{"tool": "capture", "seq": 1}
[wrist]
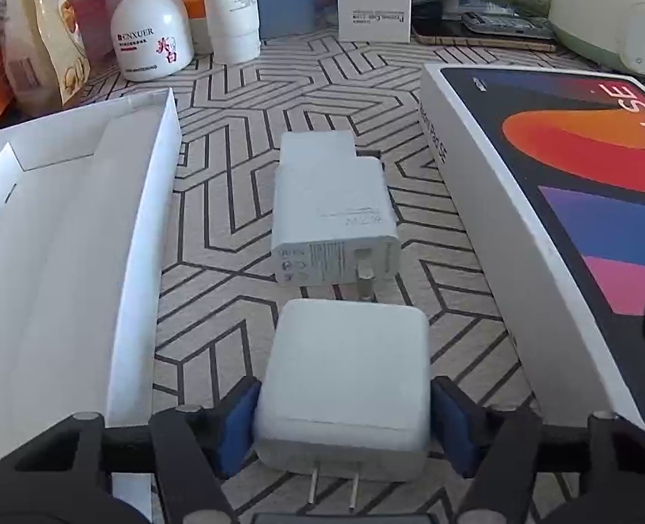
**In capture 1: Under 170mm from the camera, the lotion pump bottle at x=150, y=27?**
no

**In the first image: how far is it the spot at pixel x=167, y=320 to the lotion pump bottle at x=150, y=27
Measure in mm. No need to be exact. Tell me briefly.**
Close to 300mm.

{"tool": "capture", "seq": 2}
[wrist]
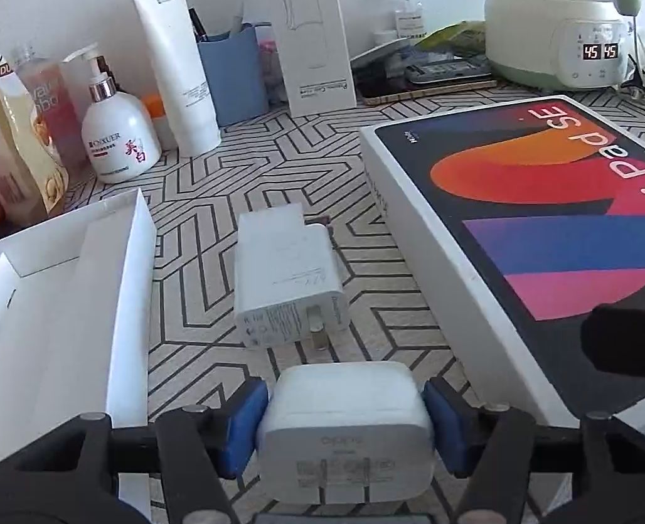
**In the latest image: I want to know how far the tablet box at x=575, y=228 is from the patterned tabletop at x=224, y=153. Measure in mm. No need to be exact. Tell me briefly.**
Approximately 342mm.

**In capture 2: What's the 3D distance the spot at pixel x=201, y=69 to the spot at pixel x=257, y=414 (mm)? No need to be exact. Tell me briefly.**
The distance is about 394mm.

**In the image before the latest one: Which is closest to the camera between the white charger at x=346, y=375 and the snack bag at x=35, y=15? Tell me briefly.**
The white charger, by the look of it.

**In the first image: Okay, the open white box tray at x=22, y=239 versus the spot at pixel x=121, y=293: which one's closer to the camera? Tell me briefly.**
I'd say the spot at pixel x=121, y=293.

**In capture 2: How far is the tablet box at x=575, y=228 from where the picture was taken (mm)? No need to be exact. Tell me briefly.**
That's 194mm.

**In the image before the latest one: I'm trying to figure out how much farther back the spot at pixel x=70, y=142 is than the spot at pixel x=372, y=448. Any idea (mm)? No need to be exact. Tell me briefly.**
Around 173mm deeper.

